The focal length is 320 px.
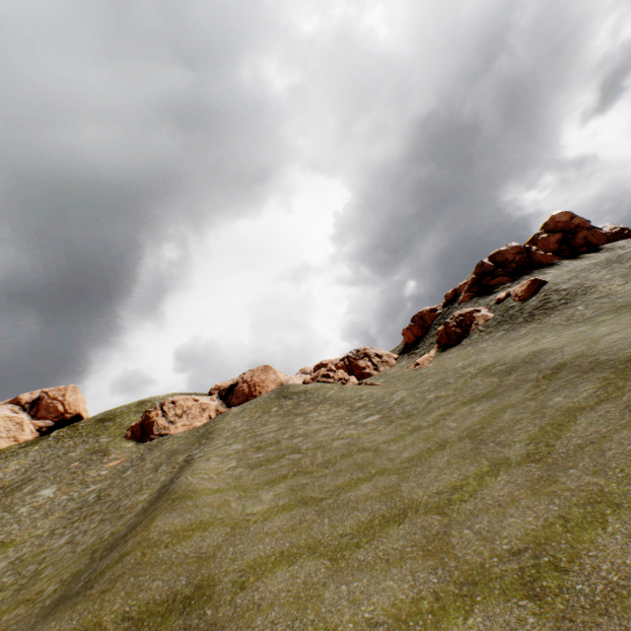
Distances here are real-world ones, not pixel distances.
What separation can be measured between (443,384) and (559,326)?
8285 millimetres

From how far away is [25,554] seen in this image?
19.4 meters

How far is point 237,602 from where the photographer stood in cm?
742

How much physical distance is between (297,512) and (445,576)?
6004 millimetres

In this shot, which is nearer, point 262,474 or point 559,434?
point 559,434

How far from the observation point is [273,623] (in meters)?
6.44

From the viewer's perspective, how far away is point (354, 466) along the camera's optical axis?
44.2ft

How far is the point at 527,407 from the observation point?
38.7ft

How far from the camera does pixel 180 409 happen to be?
4816cm

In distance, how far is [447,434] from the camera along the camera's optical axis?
43.1ft

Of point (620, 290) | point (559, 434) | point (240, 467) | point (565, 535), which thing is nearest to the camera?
point (565, 535)

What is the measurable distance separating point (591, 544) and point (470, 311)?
31.7 meters

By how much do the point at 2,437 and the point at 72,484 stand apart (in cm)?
4080

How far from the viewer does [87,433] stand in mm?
54625

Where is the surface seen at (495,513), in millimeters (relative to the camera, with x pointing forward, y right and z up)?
(7391, 4215, -4631)

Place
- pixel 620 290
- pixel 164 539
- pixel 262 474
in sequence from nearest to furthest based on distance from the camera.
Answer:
1. pixel 164 539
2. pixel 262 474
3. pixel 620 290

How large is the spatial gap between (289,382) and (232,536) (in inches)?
2538

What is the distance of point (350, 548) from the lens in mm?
8117

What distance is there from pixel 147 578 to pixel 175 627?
259cm

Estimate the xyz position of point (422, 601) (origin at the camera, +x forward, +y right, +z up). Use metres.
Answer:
(5.87, 1.99, -5.33)

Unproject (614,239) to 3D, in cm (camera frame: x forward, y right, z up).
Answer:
(4034, 3826, 977)

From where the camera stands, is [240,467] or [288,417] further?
[288,417]
